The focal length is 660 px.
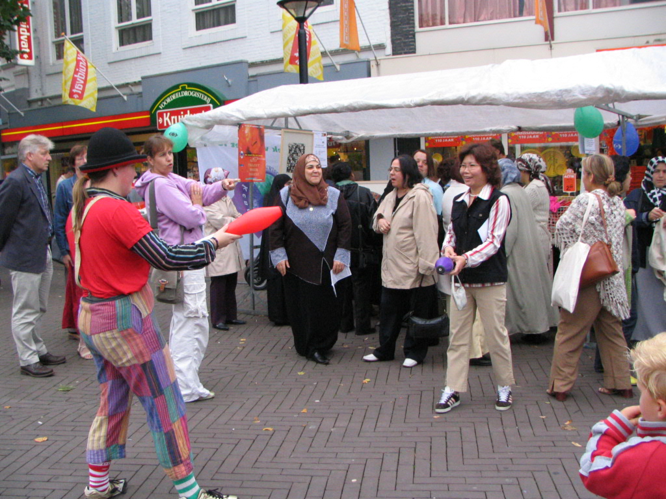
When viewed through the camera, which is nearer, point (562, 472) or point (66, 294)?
point (562, 472)

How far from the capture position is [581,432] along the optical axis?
436cm

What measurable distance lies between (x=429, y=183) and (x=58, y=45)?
1405 cm

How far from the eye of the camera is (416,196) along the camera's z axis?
5734mm

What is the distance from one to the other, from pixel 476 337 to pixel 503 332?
48.8 inches

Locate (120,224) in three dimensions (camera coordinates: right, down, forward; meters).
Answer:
(-0.99, -0.12, 3.07)

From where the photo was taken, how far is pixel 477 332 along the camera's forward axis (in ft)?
19.4

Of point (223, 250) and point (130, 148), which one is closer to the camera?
point (130, 148)

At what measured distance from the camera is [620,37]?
441 inches

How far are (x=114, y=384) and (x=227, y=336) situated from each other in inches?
157

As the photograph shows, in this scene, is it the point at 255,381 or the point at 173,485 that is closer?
the point at 173,485

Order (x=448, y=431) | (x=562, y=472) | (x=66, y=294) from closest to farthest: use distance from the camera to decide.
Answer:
(x=562, y=472) → (x=448, y=431) → (x=66, y=294)

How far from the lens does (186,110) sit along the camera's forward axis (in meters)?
12.0

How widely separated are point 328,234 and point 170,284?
6.22 ft

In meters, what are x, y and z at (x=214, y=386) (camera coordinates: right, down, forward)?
(-1.01, 1.18, 5.64)

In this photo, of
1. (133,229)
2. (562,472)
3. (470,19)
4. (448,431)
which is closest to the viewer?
(133,229)

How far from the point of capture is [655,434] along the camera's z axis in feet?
6.80

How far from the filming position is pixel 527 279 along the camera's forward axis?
21.3 ft

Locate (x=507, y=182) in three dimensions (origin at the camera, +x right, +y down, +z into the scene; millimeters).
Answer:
(1668, -637, 6309)

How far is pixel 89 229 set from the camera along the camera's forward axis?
317cm

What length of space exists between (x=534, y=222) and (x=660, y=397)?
15.3 feet

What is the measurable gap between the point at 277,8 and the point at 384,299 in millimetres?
9442

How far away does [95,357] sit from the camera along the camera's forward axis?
11.2 feet
